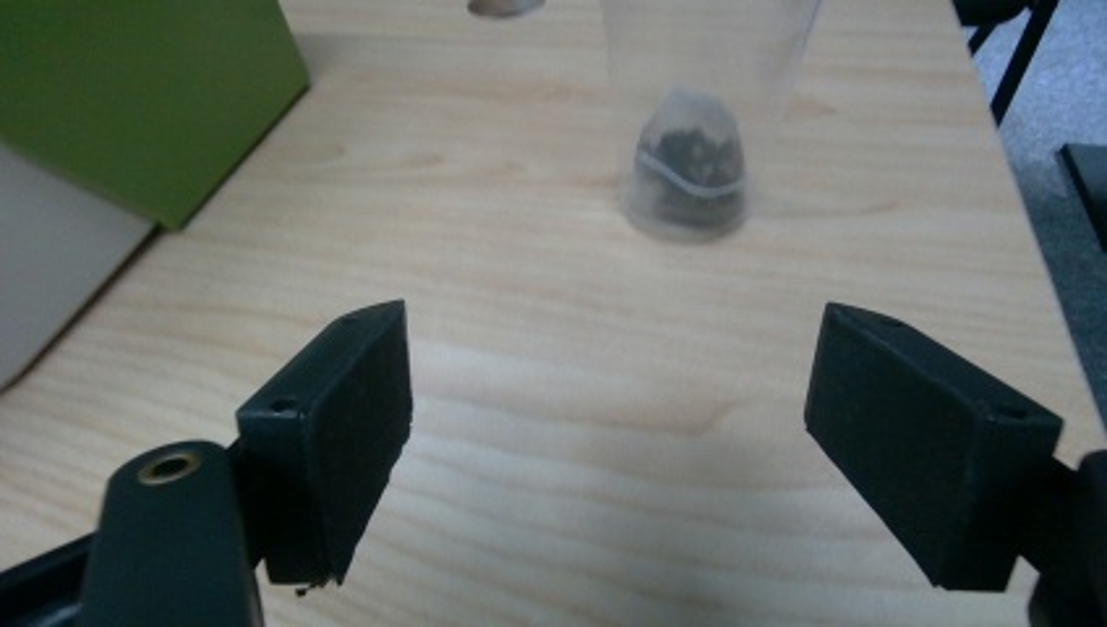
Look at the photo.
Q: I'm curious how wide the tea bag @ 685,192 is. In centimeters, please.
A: 3.4
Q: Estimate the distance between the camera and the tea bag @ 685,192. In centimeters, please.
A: 18.4
